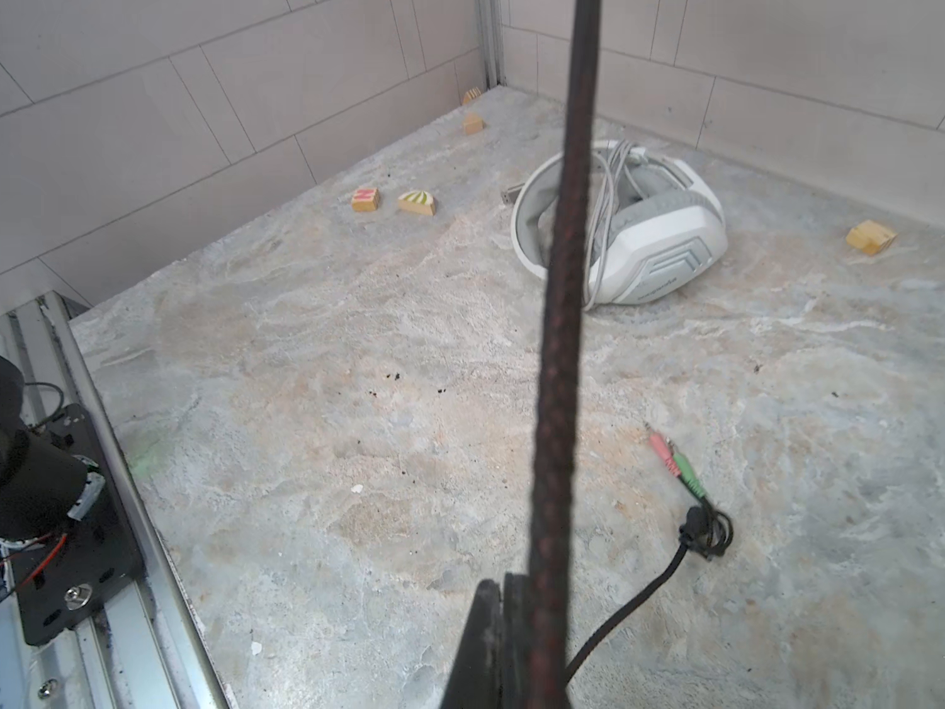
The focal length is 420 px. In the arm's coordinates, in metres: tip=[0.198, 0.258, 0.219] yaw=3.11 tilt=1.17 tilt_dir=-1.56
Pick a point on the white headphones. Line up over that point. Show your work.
White headphones: pixel (658, 260)
Going straight down, the gripper lands at: (532, 692)
Gap right in the image ≈ 0.122 m
Gap up in the image ≈ 0.264 m
Image right, in the arm's axes = (cos(yaw), sin(yaw)) = (cos(3.11), sin(3.11)) = (-1.000, 0.032)
Image up, in the arm's axes = (-sin(yaw), cos(yaw)) = (-0.032, -1.000)
Move = gap right × image right + gap up × image up = 0.122 × (-1.000, 0.032) + 0.264 × (-0.032, -1.000) = (-0.130, -0.260) m
Target = tip + move = (0.198, 0.258) + (-0.130, -0.260) = (0.068, -0.002) m
Distance to move = √((-0.130)² + (-0.260)²) = 0.291 m
Already lined up (within 0.02 m)? 0.291 ≥ 0.02, so no
